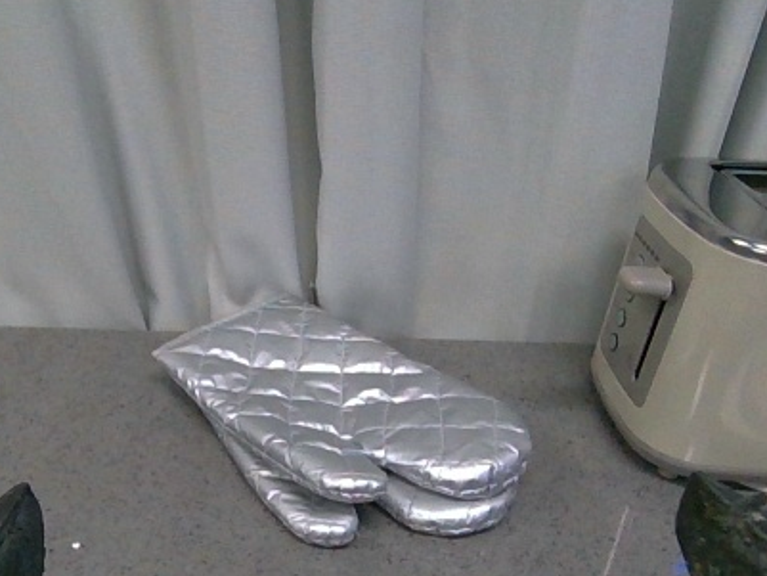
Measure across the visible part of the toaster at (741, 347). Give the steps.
Real size ≈ 23.6 cm
Opposite edges: (741, 163), (741, 481)
Size in pixels = 481 − 163 = 318 px
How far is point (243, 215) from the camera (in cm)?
63.1
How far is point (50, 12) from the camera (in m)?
0.551
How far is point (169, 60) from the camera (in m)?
0.583
